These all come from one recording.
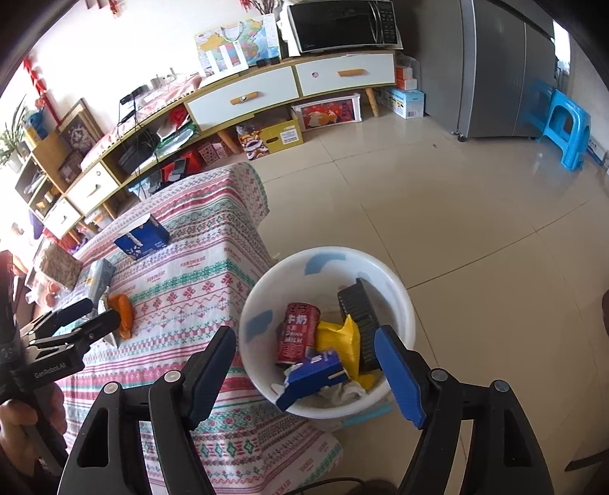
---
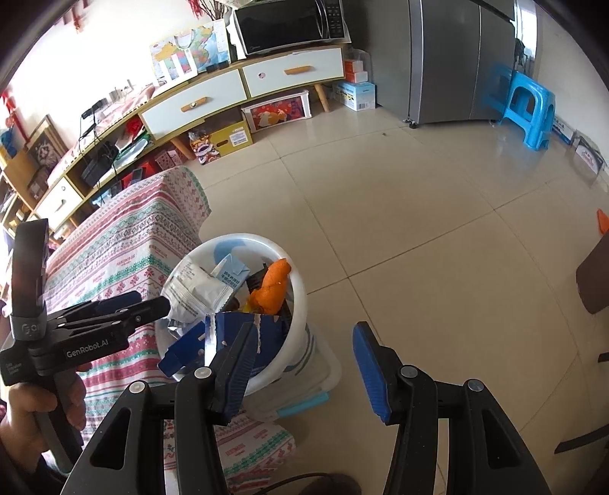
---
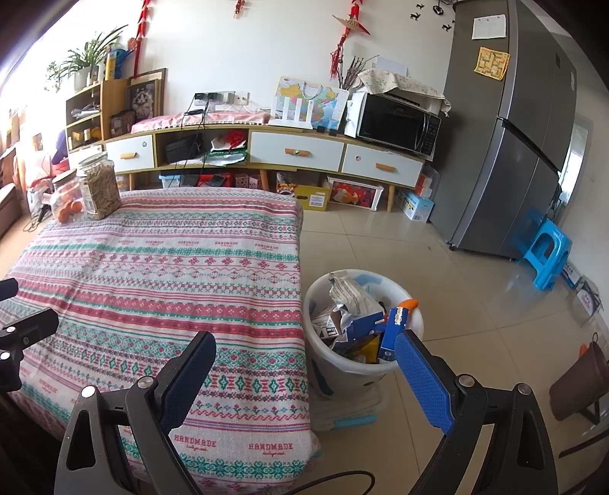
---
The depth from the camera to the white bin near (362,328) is 27.1 cm.
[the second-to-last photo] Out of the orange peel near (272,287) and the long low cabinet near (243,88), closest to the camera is the orange peel.
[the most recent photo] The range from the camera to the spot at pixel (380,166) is 115.2 cm.
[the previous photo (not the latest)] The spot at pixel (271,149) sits 91.8 cm from the camera.
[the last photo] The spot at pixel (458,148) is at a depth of 100.9 cm.
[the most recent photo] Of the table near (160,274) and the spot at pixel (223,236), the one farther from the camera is the spot at pixel (223,236).
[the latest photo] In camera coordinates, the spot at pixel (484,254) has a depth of 122.3 cm.
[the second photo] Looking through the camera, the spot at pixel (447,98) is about 72.7 cm away.
